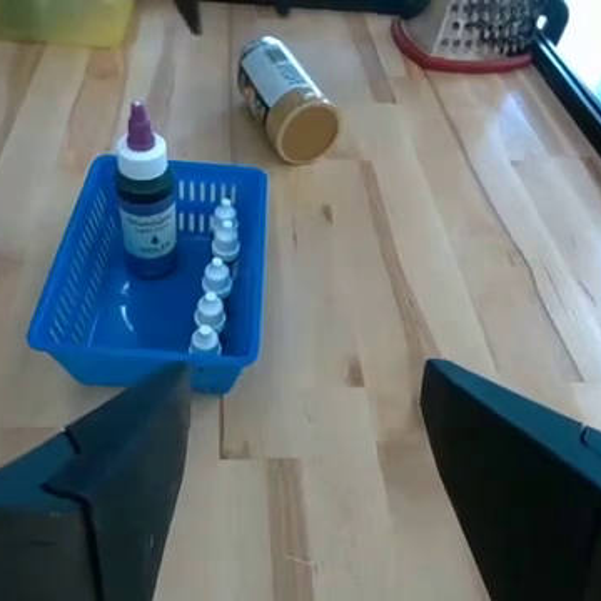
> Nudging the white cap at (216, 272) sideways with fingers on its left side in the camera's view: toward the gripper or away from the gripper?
toward the gripper
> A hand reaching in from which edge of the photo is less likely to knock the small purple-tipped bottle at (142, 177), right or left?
right
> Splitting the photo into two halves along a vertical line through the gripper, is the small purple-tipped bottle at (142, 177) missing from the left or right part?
right
